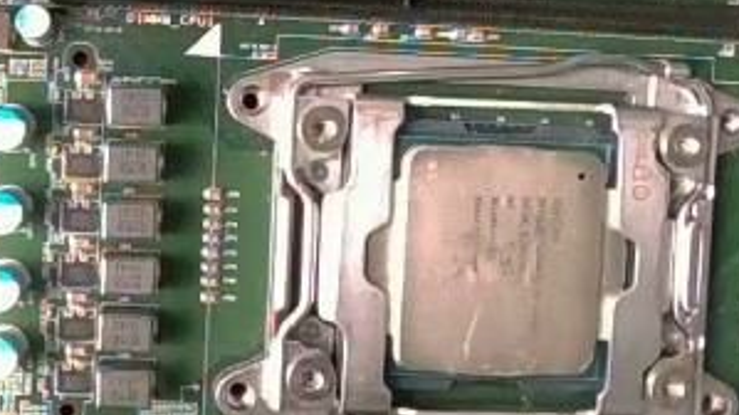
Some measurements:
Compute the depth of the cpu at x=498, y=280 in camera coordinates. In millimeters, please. 184 mm
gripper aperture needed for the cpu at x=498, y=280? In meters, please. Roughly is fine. 0.04 m
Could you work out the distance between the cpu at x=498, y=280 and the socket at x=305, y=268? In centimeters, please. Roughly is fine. 4 cm
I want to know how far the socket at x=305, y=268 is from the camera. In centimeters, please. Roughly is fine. 18 cm
